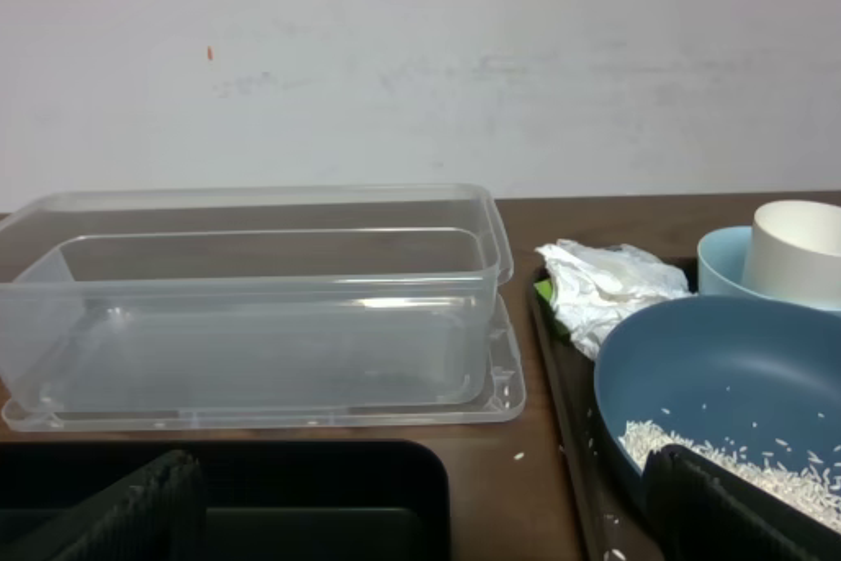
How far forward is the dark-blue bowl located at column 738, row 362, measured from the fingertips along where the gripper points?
I'd say 213 millimetres.
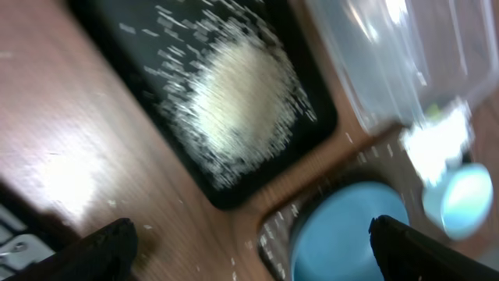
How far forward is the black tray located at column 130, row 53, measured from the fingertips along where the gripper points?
I'd say 202 millimetres.
